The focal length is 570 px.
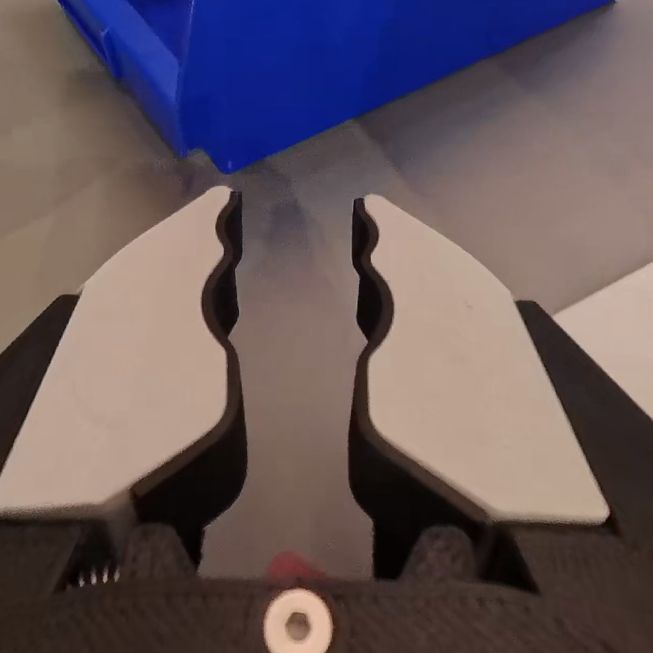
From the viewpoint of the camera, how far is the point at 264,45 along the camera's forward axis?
179 millimetres

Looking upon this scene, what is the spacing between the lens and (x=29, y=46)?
0.272 meters

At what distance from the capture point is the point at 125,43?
0.197m

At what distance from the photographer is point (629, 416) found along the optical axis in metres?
0.080

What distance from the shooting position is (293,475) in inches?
7.03

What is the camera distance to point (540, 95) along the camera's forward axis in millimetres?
268

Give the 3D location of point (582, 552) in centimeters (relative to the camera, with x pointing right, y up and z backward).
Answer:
(2.7, -2.3, -6.7)

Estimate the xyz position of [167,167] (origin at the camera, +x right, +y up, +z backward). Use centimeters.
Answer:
(-7.0, 7.1, -23.5)

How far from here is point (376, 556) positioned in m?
0.170

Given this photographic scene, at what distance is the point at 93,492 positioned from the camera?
0.068m

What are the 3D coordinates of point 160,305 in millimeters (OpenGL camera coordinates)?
(-27, 4, -92)

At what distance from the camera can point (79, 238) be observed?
0.215 metres
